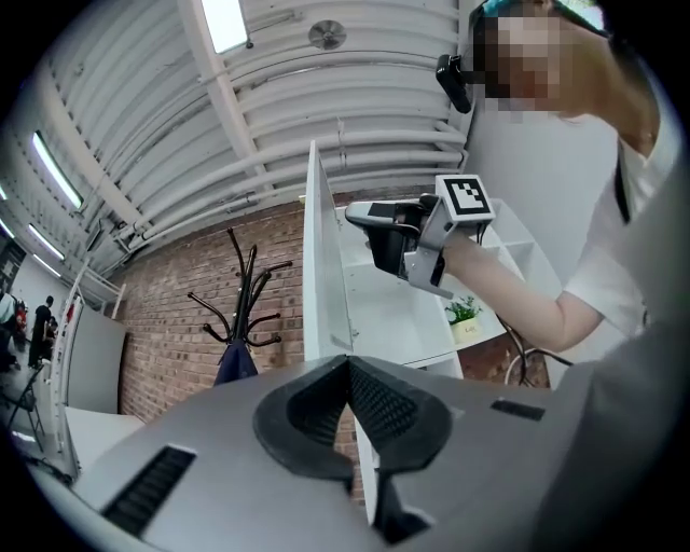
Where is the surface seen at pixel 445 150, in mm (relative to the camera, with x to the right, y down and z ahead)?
(898, -1105, 1101)

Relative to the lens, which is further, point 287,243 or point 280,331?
point 287,243

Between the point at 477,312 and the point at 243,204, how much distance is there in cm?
181.2

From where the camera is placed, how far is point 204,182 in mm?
969

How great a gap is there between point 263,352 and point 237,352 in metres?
0.427

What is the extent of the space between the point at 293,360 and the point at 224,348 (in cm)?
43.3

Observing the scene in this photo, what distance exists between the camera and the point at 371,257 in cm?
54.3

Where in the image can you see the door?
(317, 270)

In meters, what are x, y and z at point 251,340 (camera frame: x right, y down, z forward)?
(-0.491, 0.348, 0.758)

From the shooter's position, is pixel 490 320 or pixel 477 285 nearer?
pixel 477 285

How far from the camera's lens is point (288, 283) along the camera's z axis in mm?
913

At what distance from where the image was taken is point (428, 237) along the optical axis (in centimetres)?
16.7

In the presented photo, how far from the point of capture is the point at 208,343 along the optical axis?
759mm

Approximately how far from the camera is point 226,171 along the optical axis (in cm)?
95.9

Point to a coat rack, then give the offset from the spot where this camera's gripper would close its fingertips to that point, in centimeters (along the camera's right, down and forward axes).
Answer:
[242,290], offset (-37.2, 0.4, 41.1)

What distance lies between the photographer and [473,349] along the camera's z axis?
24.24 inches

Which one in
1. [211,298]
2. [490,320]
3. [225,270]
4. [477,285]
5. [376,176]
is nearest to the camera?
[477,285]

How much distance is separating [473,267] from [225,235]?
165.1cm

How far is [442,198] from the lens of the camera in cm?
15.8
